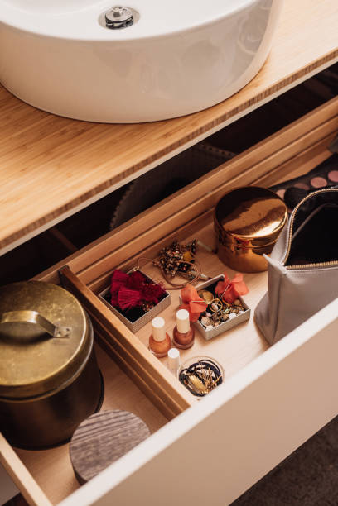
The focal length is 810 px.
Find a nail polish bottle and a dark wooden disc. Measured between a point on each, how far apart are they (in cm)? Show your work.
Nail polish bottle: pixel (183, 331), depth ≈ 118.7 cm
Dark wooden disc: pixel (104, 441), depth ≈ 102.7 cm
Offset across the image ≈ 16.2 cm
Depth offset = 118.7 − 102.7 = 16.0 cm
Straight-line distance = √(offset across the image² + depth offset²) = √(16.2² + 16.0²) = 22.8 cm
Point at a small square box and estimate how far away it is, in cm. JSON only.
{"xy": [143, 317], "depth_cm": 121.7}
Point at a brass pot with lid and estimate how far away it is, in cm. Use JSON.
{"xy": [248, 226], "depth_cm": 127.2}
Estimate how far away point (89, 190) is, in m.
1.039
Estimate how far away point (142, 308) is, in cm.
123.2
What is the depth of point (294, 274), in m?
1.106
